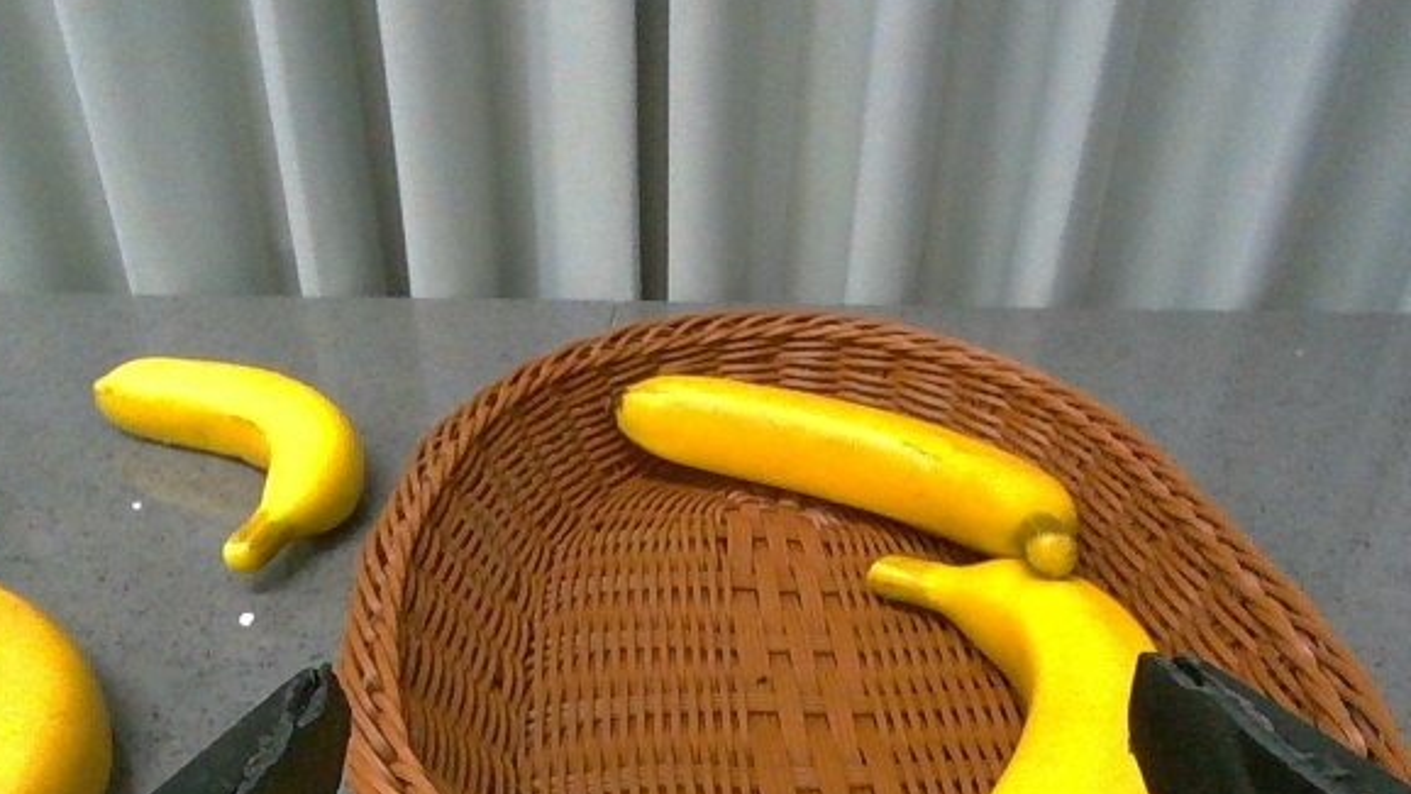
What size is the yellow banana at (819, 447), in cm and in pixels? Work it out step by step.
Physical size ≈ 17.7 cm
Edge pixels: (627, 389), (1078, 526)
Apparent size = √((1078 − 627)² + (526 − 389)²) = 471 px
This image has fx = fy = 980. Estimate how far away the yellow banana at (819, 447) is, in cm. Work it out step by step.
Distance from the camera = focal length × physical size / apparent size = 980 × 17.7 / 471 = 36.8 cm
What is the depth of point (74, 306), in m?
0.63
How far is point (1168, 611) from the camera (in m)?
0.29
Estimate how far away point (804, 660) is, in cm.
32.0
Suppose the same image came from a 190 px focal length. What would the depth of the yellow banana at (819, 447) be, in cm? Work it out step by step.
Distance from the camera = focal length × physical size / apparent size = 190 × 17.7 / 471 = 7.1 cm
